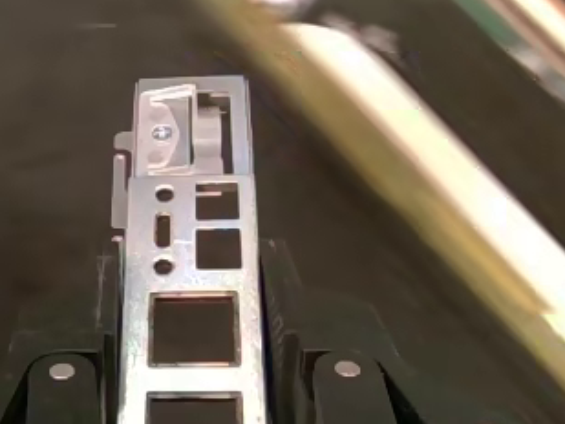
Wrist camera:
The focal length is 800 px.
How far is the spot at (x=443, y=13) beyond the spot at (x=97, y=218) as seen from the camera? No need to be exact. 1230 millimeters
How far is the spot at (x=487, y=116) beyond the spot at (x=419, y=273) as seen from the camera? No need to be exact. 1042 millimeters
How far is the spot at (x=522, y=158) beyond the spot at (x=52, y=137) as seen from the camera? No need to be exact. 1109 millimeters
Estimate depth: the spot at (x=161, y=22). No need to be exact. 397 millimeters
Between the spot at (x=522, y=158) and the spot at (x=52, y=137), how far is it? No need to be exact. 1212 millimeters
